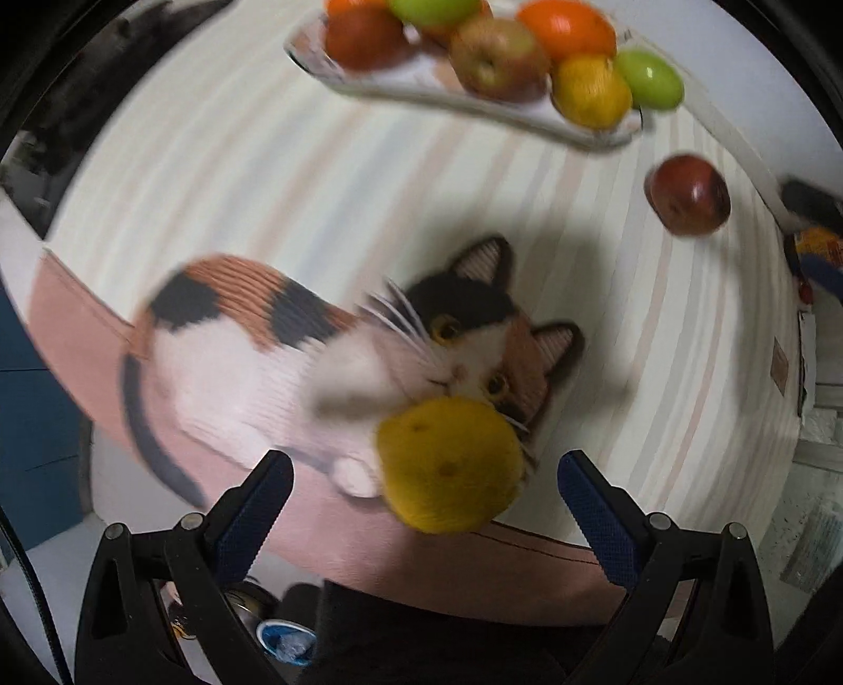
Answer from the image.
Width-wise, the lemon at (452, 462) comes in at 6 cm.
From the lens, the lemon at (452, 462) is about 11 cm away.
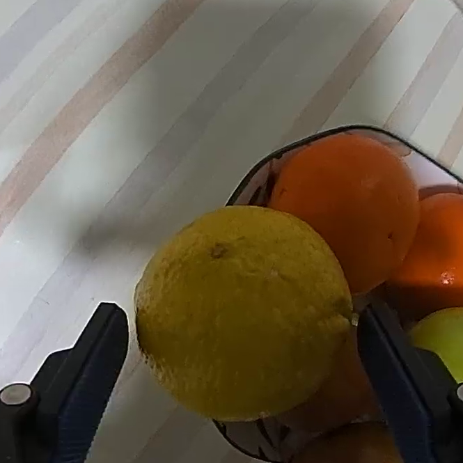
Width-wise, the yellow lemon at (243, 302) comes in at 6 cm.
From the lens, the fruit plate at (270, 441) is about 17 cm away.
